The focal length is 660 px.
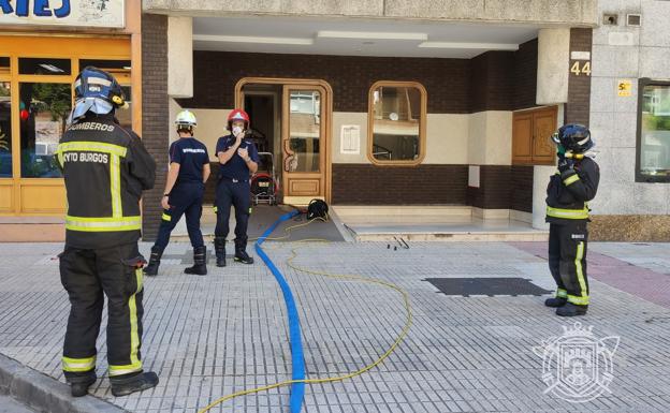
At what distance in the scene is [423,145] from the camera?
14.5 m

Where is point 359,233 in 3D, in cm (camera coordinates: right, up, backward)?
(41, -46, -1123)

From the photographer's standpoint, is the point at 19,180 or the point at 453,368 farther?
the point at 19,180

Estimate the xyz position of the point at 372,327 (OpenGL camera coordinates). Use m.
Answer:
(0.34, -1.11, -6.06)

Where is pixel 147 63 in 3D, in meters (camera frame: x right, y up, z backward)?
(-3.01, 2.29, -10.60)

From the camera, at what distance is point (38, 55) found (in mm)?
10898

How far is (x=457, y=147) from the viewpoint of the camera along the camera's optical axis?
1463 centimetres

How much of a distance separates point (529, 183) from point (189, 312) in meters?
8.32

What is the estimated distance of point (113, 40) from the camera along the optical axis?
10.9 m

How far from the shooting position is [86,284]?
4332mm

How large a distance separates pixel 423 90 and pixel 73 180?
1105 cm

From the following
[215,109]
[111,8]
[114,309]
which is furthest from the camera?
[215,109]

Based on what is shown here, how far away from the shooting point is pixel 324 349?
540 centimetres

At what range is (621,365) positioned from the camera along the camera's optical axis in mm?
5102

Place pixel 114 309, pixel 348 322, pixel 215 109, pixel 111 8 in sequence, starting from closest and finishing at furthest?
pixel 114 309
pixel 348 322
pixel 111 8
pixel 215 109

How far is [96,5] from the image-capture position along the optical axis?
1023cm

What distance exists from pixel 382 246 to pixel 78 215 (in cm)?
702

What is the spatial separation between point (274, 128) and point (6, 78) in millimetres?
6229

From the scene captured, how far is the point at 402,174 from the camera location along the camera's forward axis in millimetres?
14484

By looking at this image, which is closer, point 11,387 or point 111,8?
point 11,387

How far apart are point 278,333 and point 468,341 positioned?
1652mm

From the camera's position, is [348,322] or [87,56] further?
[87,56]

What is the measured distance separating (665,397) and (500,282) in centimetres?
368
